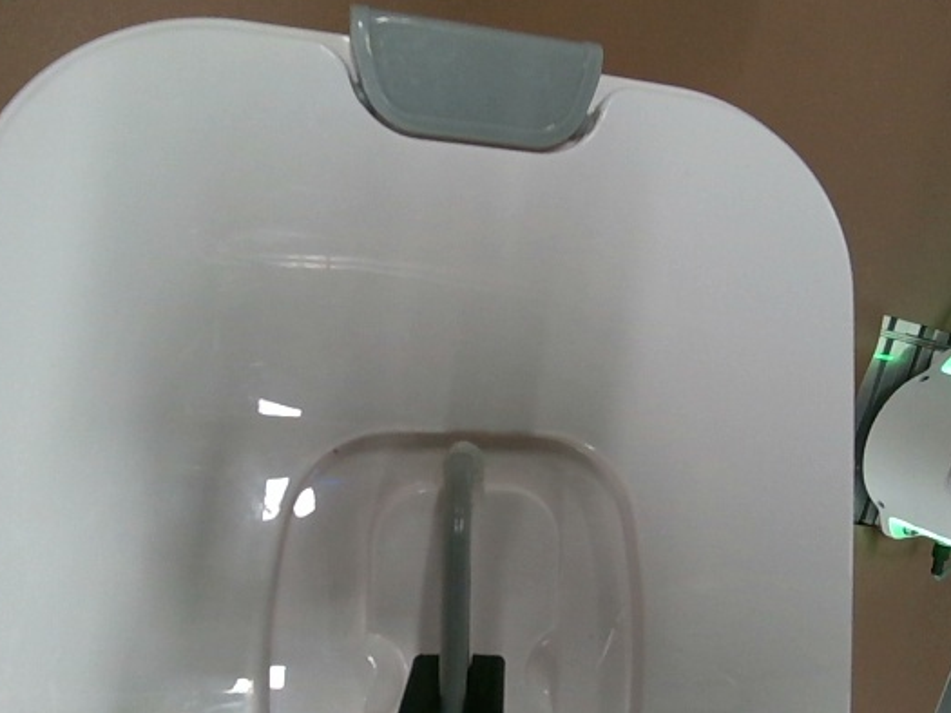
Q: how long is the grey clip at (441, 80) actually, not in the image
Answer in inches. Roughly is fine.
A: 2
